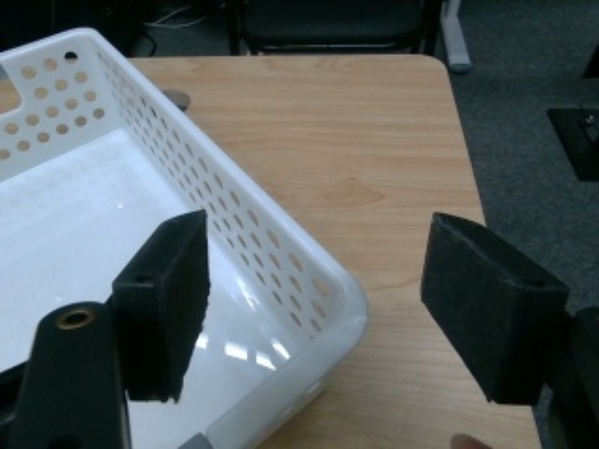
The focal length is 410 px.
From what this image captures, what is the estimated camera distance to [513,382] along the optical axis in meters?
0.075

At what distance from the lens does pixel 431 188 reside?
28.5 cm

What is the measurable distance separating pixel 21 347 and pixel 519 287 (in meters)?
0.248

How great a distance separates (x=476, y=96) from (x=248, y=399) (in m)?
1.444

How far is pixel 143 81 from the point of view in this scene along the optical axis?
0.773ft

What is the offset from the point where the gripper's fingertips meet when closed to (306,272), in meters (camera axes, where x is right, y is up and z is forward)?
(0.000, -0.012, 0.047)

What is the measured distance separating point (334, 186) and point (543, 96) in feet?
4.411

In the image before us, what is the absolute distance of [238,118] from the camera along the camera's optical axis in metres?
0.341

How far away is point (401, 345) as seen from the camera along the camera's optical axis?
0.215 m

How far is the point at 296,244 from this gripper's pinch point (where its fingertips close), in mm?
42

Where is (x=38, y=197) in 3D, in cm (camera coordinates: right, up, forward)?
(-19.3, 2.0, 28.9)

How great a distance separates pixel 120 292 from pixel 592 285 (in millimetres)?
1074

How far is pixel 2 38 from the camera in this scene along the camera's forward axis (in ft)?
3.593

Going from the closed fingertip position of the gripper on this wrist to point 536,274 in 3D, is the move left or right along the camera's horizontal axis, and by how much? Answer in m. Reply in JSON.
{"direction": "right", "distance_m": 0.039}

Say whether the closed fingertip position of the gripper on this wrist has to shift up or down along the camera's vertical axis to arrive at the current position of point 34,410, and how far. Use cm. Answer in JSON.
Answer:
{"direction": "down", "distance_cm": 1.7}

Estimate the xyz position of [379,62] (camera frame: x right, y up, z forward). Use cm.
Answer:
(7.4, 15.2, 38.5)

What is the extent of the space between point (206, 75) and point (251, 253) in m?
0.249

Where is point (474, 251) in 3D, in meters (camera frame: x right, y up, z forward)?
(0.035, -0.005, 0.083)

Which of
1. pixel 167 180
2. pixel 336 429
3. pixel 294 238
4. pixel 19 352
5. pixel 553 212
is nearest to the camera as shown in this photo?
pixel 294 238

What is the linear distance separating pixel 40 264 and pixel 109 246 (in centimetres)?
4.5

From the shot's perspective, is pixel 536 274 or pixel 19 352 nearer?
pixel 536 274

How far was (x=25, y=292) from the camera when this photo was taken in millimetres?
239

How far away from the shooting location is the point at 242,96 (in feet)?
1.187

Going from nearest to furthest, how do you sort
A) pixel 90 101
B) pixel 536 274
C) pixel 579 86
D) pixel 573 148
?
1. pixel 536 274
2. pixel 90 101
3. pixel 573 148
4. pixel 579 86

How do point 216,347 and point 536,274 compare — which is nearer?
point 536,274

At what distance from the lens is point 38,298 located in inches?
9.29

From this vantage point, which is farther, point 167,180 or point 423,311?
point 167,180
